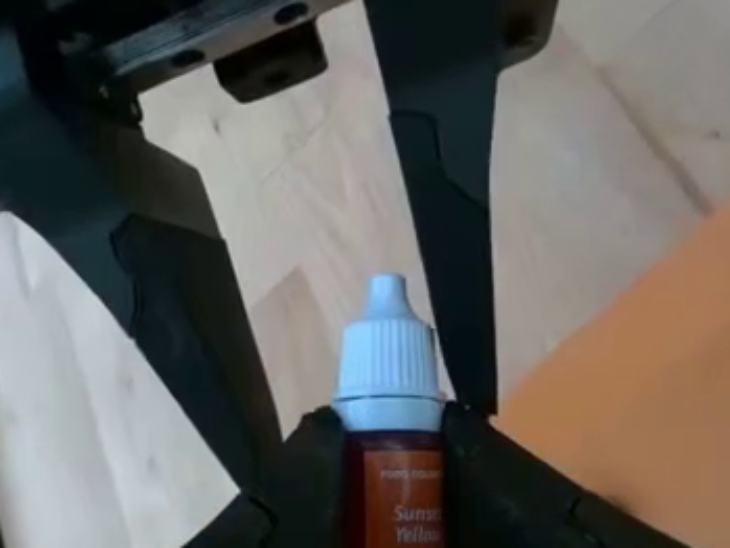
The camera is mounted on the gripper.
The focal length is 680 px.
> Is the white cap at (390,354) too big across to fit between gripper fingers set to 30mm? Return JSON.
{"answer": false}
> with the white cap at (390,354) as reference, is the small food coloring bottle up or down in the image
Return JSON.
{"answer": "down"}
